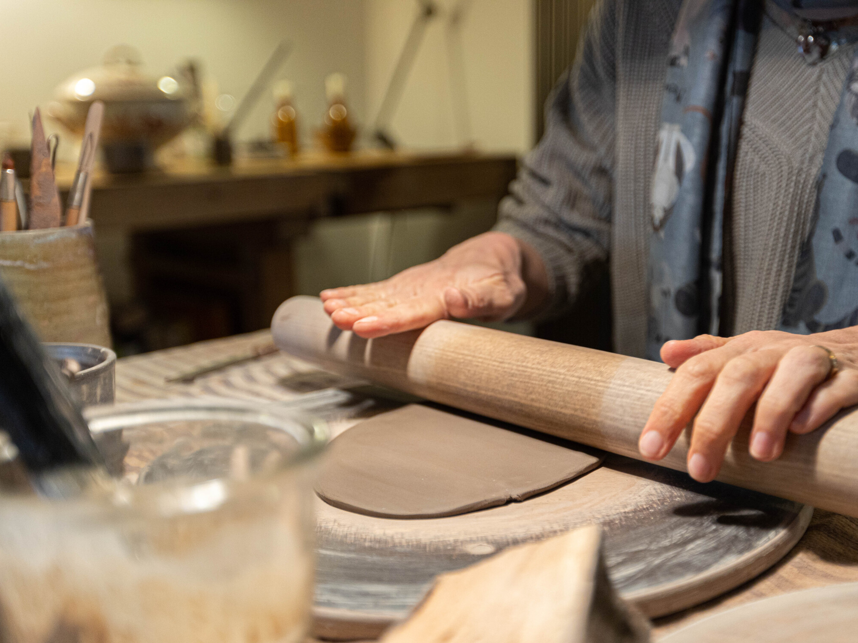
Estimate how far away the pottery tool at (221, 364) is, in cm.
99.2
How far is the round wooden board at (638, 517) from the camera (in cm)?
54.5
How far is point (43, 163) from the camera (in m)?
0.70
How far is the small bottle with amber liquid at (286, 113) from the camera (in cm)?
302.7
